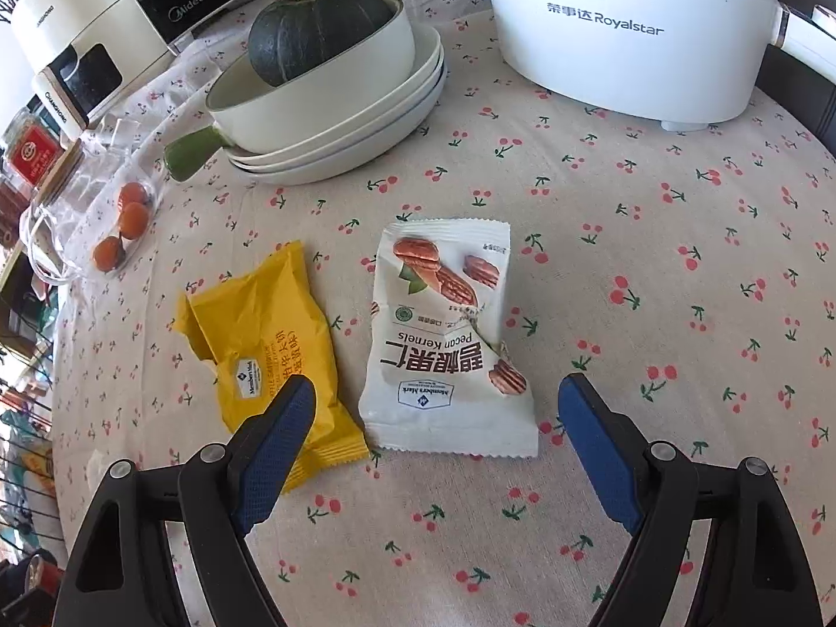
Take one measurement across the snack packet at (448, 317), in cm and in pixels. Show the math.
Physical size ≈ 8.9 cm
Opposite edges: (448, 220), (448, 452)
Apparent size = 452 − 220 = 232 px
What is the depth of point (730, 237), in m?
0.143
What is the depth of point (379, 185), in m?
0.208
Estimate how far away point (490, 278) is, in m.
0.132
